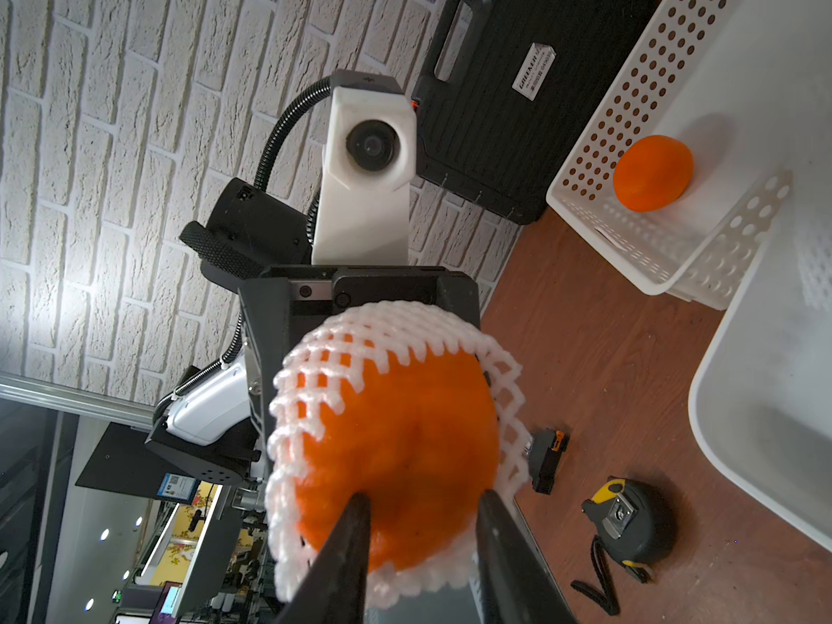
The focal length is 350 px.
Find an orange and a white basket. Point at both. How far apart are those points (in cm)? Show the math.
Orange: at (654, 169), depth: about 37.1 cm
White basket: at (721, 45), depth: about 39.0 cm
Offset in the image plane: about 16.1 cm
Depth offset = 39.0 - 37.1 = 1.9 cm
Total distance = sqrt(offset in the image plane^2 + depth offset^2) = sqrt(16.1^2 + 1.9^2) = 16.2 cm
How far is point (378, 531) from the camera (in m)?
0.09
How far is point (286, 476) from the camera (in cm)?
8.9
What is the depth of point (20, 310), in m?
0.65
